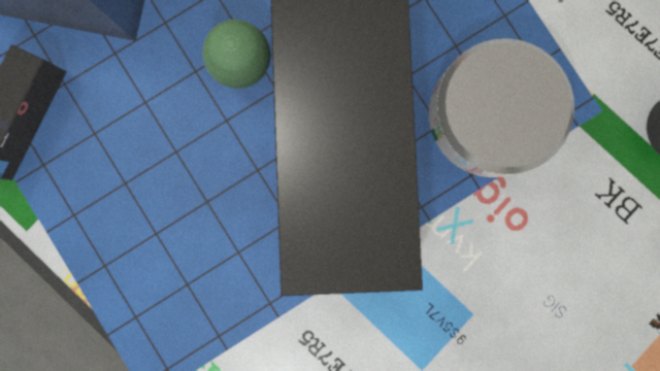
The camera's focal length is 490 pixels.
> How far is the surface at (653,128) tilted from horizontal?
89°
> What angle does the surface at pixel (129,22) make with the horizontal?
90°
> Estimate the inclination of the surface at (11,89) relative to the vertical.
90°
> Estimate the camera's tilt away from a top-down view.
3°
